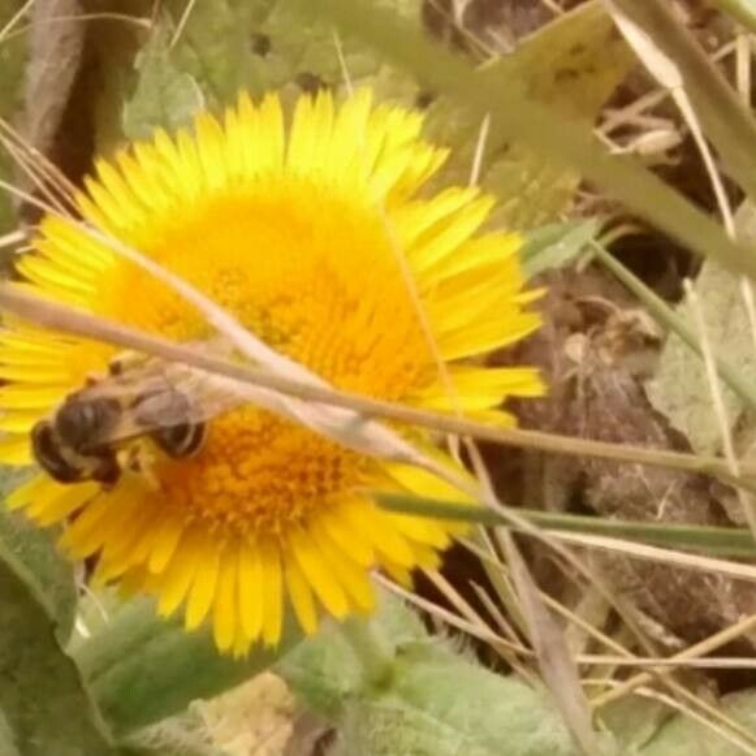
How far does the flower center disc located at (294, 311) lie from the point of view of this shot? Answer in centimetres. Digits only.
14.3
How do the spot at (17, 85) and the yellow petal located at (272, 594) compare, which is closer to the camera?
yellow petal located at (272, 594)
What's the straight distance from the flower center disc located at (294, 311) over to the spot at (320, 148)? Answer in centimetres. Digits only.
1.7
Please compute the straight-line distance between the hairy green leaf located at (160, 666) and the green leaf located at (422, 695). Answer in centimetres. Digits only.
1.6
